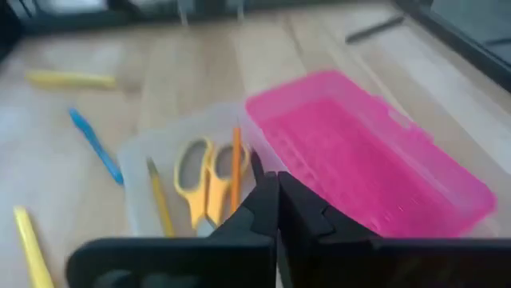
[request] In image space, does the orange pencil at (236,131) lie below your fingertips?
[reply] No.
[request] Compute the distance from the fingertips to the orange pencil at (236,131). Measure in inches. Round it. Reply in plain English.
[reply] The distance from the fingertips to the orange pencil at (236,131) is 7 inches.
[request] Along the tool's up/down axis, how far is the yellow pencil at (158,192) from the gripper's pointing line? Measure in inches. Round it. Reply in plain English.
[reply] In gripper coordinates, the vertical delta from the gripper's pointing axis to the yellow pencil at (158,192) is 3 inches down.
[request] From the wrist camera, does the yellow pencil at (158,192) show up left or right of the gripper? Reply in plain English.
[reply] From the hand's current position, the yellow pencil at (158,192) is to the left.
